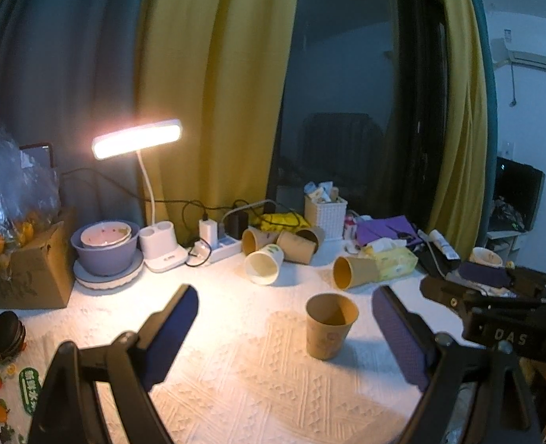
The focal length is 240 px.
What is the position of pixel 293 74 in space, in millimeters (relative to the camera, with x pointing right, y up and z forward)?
(58, 454, 646)

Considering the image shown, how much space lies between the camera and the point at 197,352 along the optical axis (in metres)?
0.312

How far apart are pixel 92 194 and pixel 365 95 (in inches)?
36.24

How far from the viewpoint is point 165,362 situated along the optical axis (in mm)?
75

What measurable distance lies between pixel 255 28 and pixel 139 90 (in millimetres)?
253

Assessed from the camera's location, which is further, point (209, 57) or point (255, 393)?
point (209, 57)

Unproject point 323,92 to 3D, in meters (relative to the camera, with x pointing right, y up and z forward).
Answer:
(0.162, 0.428, 0.707)

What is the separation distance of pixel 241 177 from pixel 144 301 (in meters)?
0.338

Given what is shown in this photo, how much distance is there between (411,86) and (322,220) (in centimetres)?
67.8

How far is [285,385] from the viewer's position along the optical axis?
273 mm

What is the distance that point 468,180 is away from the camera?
914 mm

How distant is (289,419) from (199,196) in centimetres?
48.8

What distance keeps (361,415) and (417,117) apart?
100.5 cm

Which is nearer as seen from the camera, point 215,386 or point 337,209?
point 215,386

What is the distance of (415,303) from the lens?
1.412 ft

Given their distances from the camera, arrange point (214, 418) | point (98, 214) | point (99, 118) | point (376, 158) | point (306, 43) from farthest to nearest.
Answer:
point (376, 158) → point (306, 43) → point (98, 214) → point (99, 118) → point (214, 418)

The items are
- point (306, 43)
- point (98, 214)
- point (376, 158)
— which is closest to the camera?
point (98, 214)

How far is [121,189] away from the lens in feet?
1.583

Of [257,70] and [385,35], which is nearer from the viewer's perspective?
[257,70]

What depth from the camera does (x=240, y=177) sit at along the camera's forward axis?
1.771ft

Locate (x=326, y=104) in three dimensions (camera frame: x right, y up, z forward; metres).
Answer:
(0.174, 0.393, 0.727)

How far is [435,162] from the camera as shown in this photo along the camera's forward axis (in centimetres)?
96.2

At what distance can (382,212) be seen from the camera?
1090 millimetres
